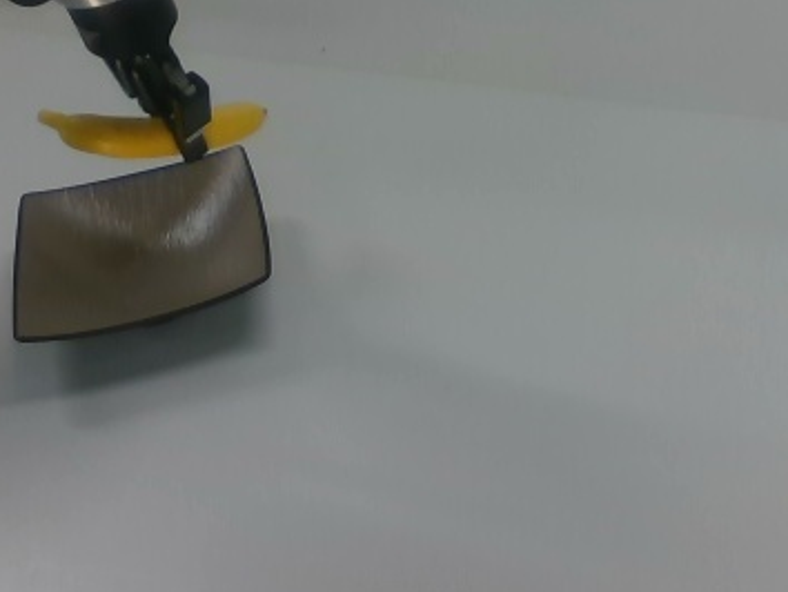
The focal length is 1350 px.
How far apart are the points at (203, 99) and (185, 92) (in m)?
0.02
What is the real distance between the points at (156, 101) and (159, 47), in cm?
5.5
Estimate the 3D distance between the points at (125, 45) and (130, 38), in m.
0.007
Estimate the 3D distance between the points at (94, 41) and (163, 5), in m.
0.06
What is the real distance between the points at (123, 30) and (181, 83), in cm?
6.0
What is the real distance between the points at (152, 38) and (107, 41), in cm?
3.2
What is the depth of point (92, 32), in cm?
98.7
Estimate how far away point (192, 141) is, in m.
1.08
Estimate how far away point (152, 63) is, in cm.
100.8
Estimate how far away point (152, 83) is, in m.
1.03
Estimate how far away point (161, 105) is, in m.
1.05
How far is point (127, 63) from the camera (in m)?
1.05
